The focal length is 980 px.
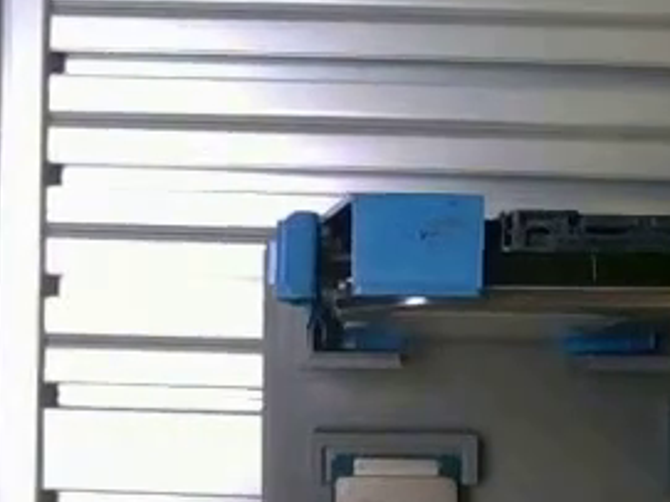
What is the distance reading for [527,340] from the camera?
0.341 m

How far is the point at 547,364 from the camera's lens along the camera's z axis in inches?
13.37

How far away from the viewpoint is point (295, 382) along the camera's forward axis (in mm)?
342

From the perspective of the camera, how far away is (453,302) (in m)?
0.203

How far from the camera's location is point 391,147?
0.355 m

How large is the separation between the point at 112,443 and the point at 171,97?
0.127m

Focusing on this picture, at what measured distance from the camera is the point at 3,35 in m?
0.368

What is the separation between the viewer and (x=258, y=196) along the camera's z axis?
356mm

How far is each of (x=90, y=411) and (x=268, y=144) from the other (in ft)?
0.381

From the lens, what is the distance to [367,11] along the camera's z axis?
36.0 centimetres

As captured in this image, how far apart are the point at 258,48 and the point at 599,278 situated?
19.8 cm

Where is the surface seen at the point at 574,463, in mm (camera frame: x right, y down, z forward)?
(85, 75, 336)

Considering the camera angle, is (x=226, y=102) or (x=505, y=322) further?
(x=226, y=102)

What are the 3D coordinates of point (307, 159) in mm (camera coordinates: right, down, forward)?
(-10, -32, 356)

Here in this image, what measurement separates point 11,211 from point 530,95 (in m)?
0.191

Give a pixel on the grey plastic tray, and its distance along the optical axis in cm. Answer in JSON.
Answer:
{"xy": [545, 493], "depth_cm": 33.6}

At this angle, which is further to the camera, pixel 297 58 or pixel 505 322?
pixel 297 58
